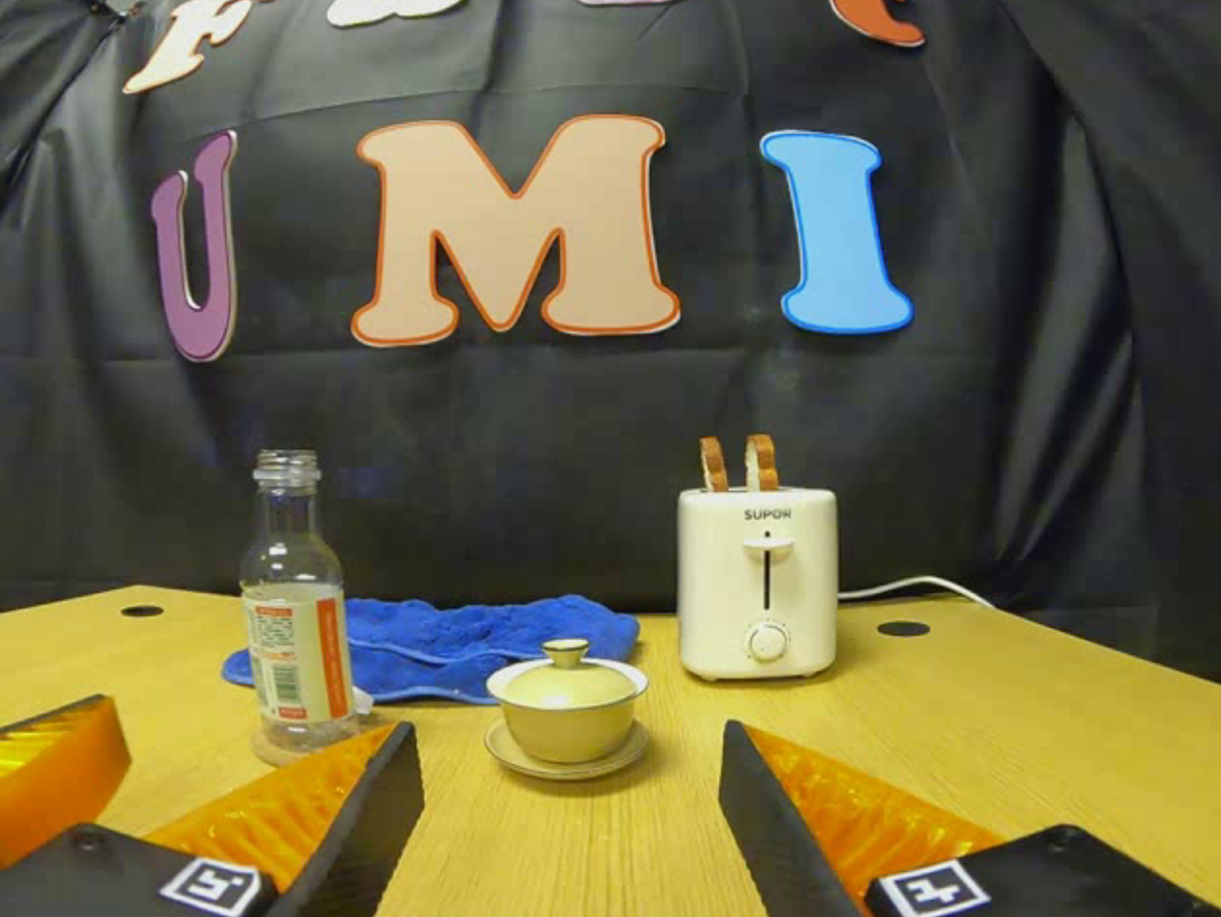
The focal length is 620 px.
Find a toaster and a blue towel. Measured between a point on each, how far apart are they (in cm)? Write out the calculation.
Toaster: at (756, 536), depth ≈ 45.4 cm
Blue towel: at (429, 652), depth ≈ 48.7 cm
Gap in the image plane ≈ 28.7 cm
Depth gap = 48.7 - 45.4 = 3.3 cm
Distance = √(gap in the image plane² + depth gap²) = √(28.7² + 3.3²) = 28.9 cm
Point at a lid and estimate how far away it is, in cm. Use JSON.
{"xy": [566, 681], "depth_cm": 31.8}
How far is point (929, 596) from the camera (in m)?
0.685
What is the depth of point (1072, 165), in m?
0.603
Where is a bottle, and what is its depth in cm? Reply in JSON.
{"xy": [291, 565], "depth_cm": 31.9}
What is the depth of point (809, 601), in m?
0.448
